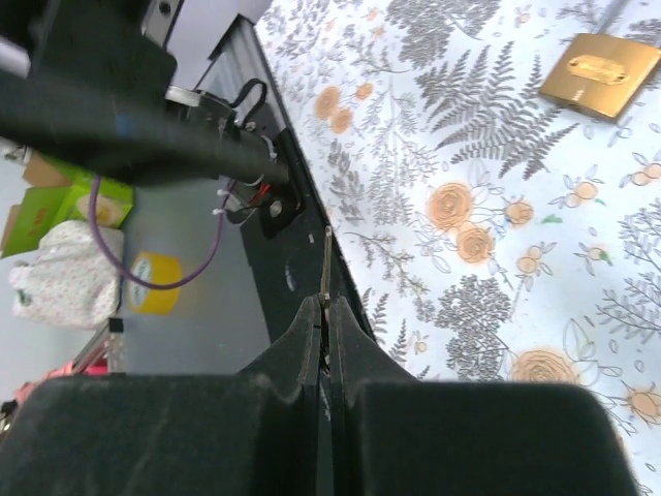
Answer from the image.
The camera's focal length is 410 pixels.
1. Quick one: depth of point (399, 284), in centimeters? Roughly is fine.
About 35 cm.
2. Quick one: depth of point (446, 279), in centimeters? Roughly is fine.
About 32 cm.
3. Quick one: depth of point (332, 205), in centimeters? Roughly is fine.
About 43 cm.
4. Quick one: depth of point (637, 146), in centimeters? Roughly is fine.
About 25 cm.
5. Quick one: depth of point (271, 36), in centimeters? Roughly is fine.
About 58 cm.
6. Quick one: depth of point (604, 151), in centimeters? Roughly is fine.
About 26 cm.
